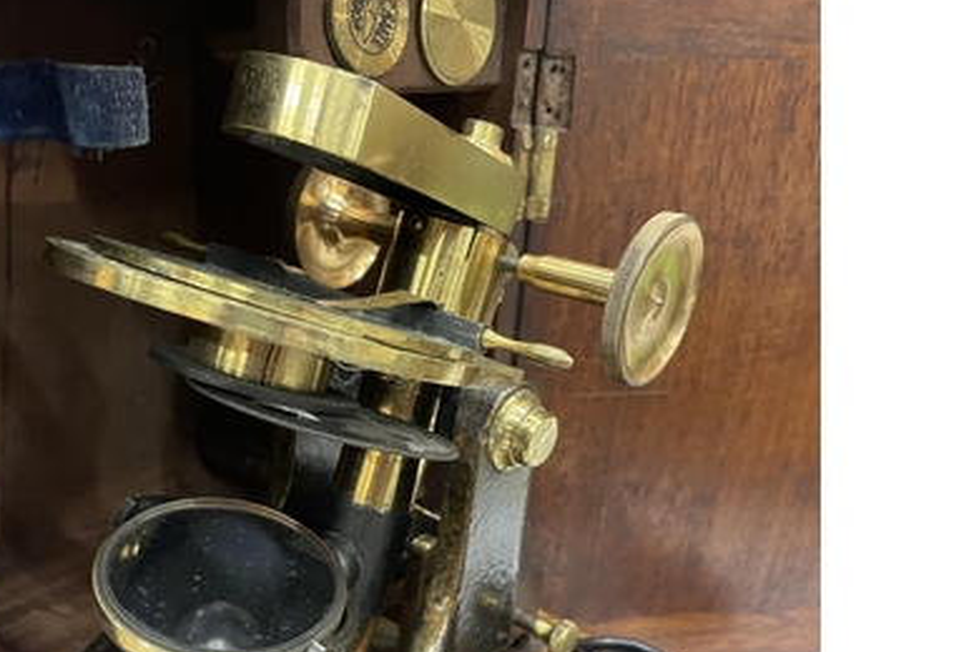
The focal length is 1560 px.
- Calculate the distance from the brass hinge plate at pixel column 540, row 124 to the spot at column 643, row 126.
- 0.043 meters
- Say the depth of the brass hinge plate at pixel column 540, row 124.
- 0.457 meters
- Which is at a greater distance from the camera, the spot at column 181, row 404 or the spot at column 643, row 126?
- the spot at column 181, row 404
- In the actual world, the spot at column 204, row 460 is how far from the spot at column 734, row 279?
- 0.195 meters
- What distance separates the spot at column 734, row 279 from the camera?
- 0.523 meters
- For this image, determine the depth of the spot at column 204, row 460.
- 0.563 meters
